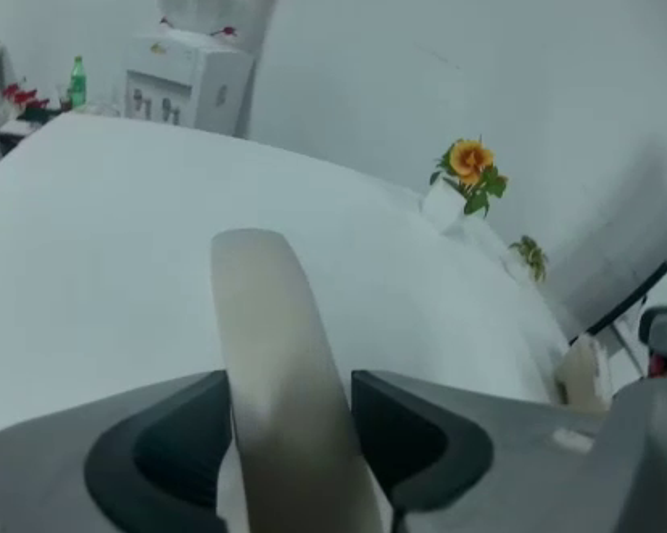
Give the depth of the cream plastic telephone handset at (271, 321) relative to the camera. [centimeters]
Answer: 10.0 cm
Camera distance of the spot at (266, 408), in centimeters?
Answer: 8.6 cm
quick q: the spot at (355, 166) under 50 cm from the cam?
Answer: no
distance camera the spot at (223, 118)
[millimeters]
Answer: 628 mm
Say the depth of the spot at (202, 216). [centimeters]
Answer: 17.8 cm
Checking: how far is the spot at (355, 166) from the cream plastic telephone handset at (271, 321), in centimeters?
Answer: 81.3 cm
